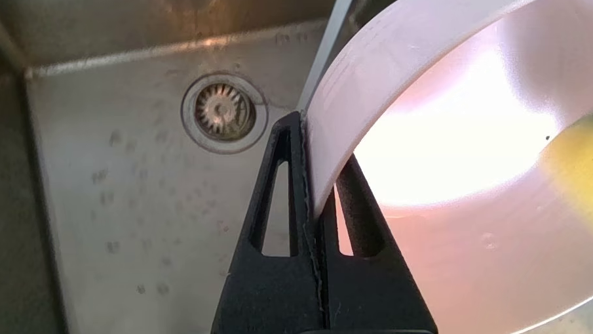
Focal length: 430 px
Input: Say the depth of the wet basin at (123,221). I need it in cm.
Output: Maybe 50.1 cm.
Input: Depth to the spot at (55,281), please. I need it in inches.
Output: Estimated at 18.1 in.
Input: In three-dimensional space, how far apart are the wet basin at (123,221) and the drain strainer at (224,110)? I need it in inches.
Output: That's roughly 7.6 in.
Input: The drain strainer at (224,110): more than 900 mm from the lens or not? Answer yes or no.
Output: no
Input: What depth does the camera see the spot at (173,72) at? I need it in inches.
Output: I'd estimate 22.4 in.
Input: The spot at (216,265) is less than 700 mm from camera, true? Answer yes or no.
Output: yes
